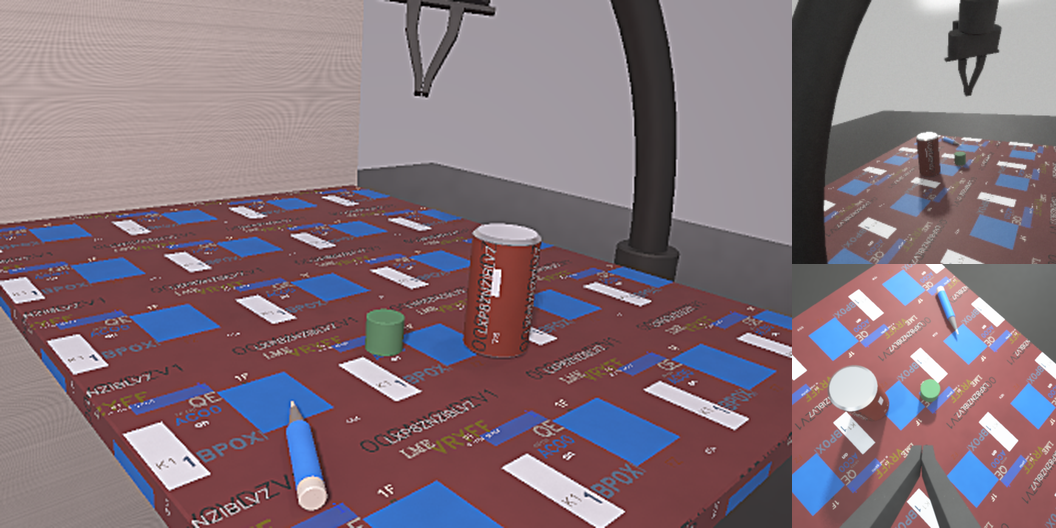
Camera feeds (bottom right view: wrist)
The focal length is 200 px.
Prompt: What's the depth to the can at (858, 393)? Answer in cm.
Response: 27.2 cm

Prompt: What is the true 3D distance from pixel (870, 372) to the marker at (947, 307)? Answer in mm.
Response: 258 mm

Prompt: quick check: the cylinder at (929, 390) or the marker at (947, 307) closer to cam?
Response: The cylinder

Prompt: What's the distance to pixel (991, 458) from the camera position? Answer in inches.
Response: 14.6 in

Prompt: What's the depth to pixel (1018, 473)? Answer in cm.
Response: 36.5 cm

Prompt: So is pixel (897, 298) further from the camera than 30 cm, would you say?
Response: Yep

